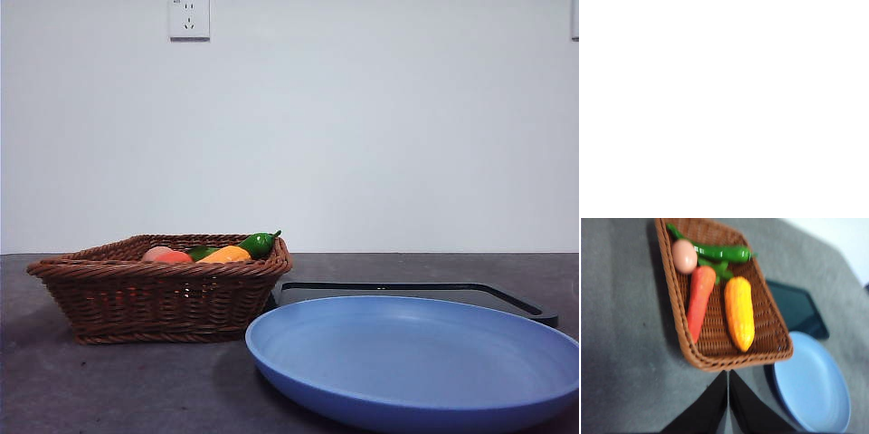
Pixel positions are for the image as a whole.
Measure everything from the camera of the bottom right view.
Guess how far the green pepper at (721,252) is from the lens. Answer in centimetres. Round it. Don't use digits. thirty-nine centimetres
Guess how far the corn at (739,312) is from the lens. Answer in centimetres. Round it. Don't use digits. thirty-three centimetres
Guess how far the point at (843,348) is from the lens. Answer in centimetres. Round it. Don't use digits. fifty-seven centimetres
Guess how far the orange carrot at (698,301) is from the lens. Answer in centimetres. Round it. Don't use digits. thirty-one centimetres
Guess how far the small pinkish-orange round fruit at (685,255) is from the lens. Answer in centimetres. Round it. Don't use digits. thirty-three centimetres
